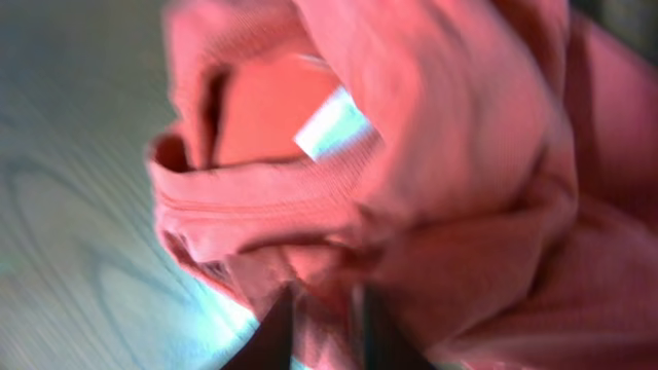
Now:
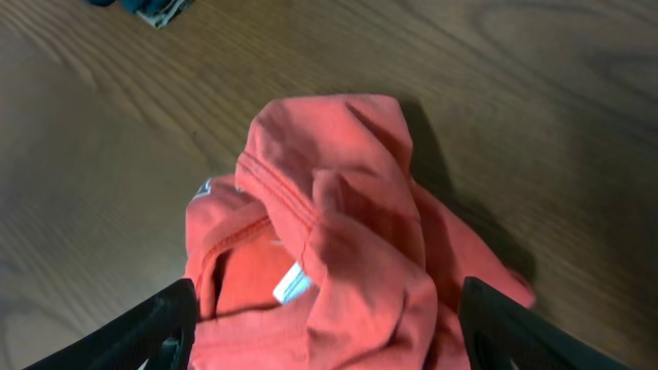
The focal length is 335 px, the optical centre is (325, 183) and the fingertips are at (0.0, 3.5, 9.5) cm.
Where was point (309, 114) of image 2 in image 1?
out of view
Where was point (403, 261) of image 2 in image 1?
[539, 74]
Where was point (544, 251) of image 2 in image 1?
out of view
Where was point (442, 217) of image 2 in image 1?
[587, 40]
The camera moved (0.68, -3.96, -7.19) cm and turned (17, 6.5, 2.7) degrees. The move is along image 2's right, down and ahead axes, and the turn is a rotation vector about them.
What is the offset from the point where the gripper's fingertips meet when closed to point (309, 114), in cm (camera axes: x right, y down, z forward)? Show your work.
Match in image 1: out of view, so can't triangulate
Estimated depth ≈ 21.2 cm
Right of the camera = (x − centre x) × depth ÷ focal length = (309 − 325) × 21.2 ÷ 335 = -1.0 cm
Down from the camera = (y − centre y) × depth ÷ focal length = (114 − 183) × 21.2 ÷ 335 = -4.4 cm
Offset = (right, down, depth) − fingertips = (-1.0, -4.4, 21.2) − (0.0, 3.5, 9.5) = (-1.0, -7.9, 11.7) cm
Is that point where the fingertips would close? no
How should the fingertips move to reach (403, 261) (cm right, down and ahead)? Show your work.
Match in image 1: (539, 74)
Lens distortion: small
Without the rotation = (539, 74) rotated by (-17, -6.5, -2.7) degrees = (477, 172)
Shift in y = 172 − 261 = -89 px
Pixels from centre = 172 − 183 = -11 px
Depth = (focal length × move down − pixels from centre × move ahead) ÷ shift = (335 × (-3.96) − (-11) × (-7.19)) ÷ (-89) = (-1326.6 − 79.09) ÷ (-89) = -1405.69 ÷ (-89) = 15.8 cm
Right of the camera = (x − centre x) × depth ÷ focal length = (403 − 325) × 15.8 ÷ 335 = 3.7 cm
Down from the camera = (y − centre y) × depth ÷ focal length = (261 − 183) × 15.8 ÷ 335 = 3.7 cm
Offset = (right, down, depth) − fingertips = (3.7, 3.7, 15.8) − (0.0, 3.5, 9.5) = (3.7, 0.2, 6.3) cm
Is that point where the fingertips would close? no
